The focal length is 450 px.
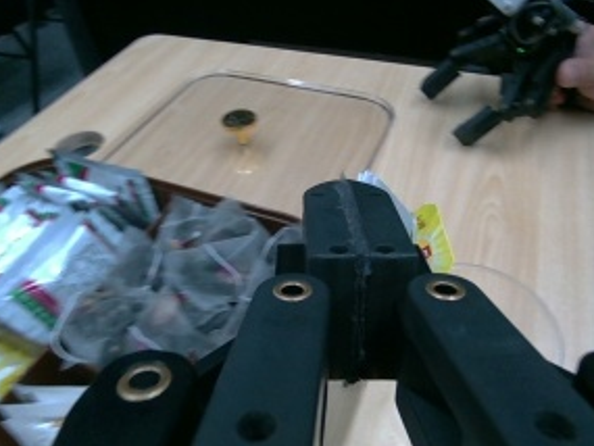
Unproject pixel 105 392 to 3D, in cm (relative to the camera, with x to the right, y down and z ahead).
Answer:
(-2.5, 2.2, 5.9)

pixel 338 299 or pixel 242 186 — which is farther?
pixel 242 186

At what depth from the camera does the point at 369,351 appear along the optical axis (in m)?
0.091

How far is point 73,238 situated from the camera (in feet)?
0.912

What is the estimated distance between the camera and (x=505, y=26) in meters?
0.392

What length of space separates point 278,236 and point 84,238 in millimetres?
119

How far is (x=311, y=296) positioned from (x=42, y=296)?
235 millimetres

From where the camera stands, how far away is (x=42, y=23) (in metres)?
2.458

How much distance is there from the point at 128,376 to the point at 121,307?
0.199m

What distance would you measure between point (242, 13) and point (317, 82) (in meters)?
0.756

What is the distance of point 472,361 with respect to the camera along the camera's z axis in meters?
0.060

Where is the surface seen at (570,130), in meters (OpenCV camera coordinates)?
(0.267, -0.091, 0.432)

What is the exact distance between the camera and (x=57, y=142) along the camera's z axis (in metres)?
0.474

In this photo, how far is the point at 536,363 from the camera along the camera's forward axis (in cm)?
5.9

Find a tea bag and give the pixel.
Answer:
[430, 232]

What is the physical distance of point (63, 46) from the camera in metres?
2.286

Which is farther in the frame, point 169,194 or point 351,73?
point 351,73

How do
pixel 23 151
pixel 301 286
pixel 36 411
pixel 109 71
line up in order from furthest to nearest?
pixel 109 71 > pixel 23 151 > pixel 36 411 > pixel 301 286
